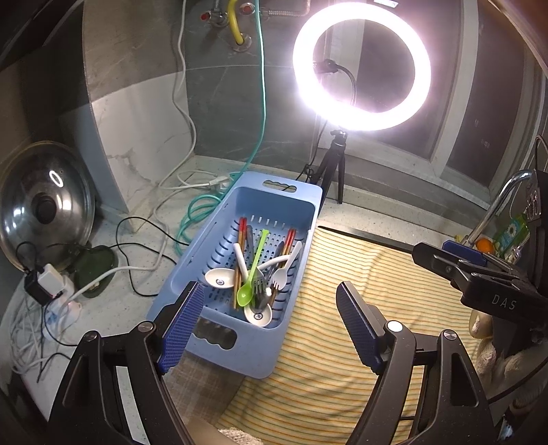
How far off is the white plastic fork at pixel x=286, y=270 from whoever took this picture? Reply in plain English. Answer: Close to 36.7 centimeters.
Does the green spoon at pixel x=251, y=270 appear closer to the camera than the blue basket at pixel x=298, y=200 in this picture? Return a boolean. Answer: True
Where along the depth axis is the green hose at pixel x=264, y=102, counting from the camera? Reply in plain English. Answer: Estimated at 33.0 centimeters.
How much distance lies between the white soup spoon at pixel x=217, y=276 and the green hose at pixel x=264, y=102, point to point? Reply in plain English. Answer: Roughly 31.6 centimeters in a straight line.
